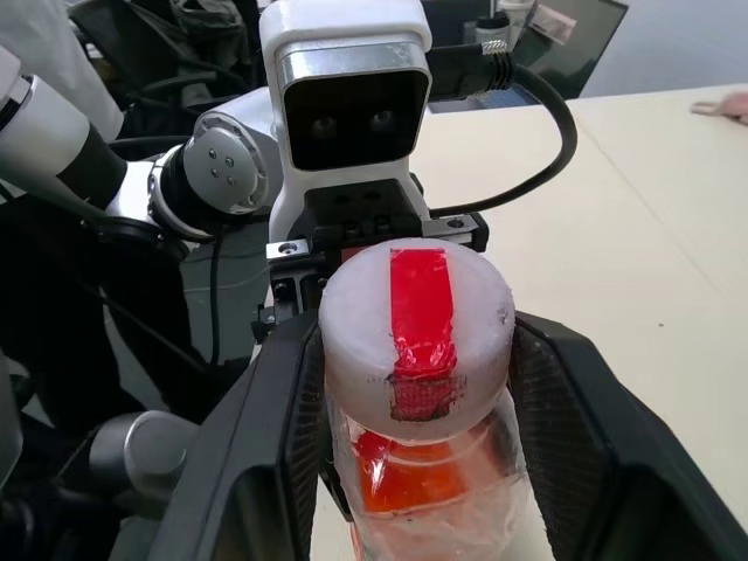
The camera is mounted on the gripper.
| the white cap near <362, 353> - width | 3 cm |
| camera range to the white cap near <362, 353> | 8 cm |
